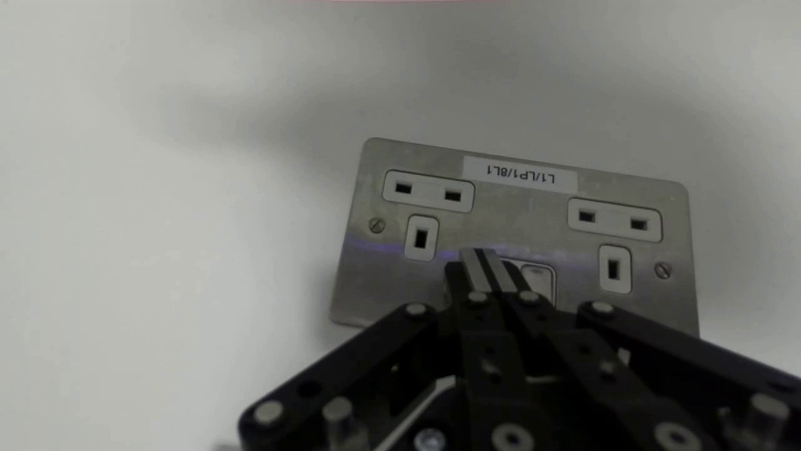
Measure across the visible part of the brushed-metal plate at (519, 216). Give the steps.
Actual span ≈ 14.8 cm
Opposite edges: (345, 231), (692, 242)
Span in pixels = √((692 − 345)² + (242 − 231)²) = 347 px
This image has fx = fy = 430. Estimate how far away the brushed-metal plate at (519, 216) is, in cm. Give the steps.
Depth = focal length × actual span ÷ span in pixels = 430 × 14.8 ÷ 347 = 18.3 cm
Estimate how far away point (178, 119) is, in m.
0.20
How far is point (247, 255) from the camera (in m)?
0.18
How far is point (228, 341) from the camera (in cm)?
16.8
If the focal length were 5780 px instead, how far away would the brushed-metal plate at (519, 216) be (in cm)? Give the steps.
Depth = focal length × actual span ÷ span in pixels = 5780 × 14.8 ÷ 347 = 246.5 cm
